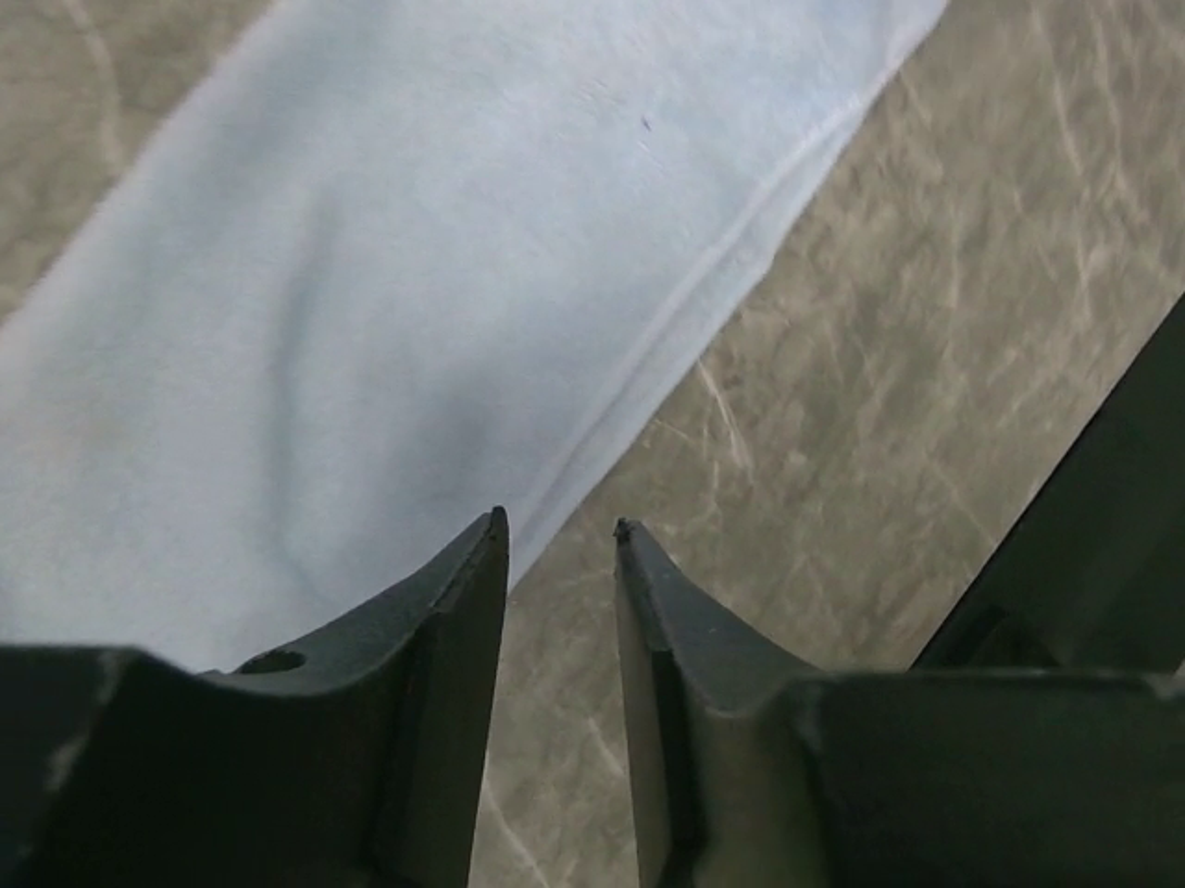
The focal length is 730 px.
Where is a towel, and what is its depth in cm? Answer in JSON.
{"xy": [421, 254], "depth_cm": 23.4}
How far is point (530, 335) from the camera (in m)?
0.247
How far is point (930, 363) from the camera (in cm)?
29.7
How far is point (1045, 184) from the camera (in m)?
0.307
